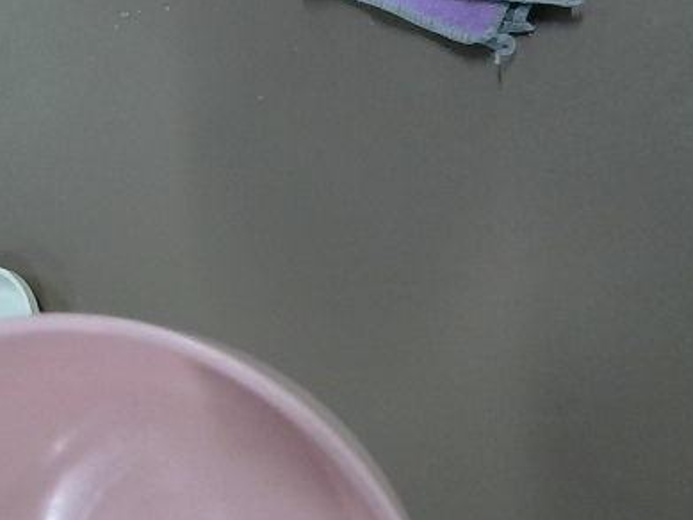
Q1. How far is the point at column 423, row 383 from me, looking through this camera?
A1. 35.9 cm.

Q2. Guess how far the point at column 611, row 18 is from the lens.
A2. 33.2 cm.

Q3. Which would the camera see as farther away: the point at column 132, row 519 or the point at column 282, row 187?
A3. The point at column 282, row 187.

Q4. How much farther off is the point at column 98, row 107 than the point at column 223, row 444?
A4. 24.5 cm.

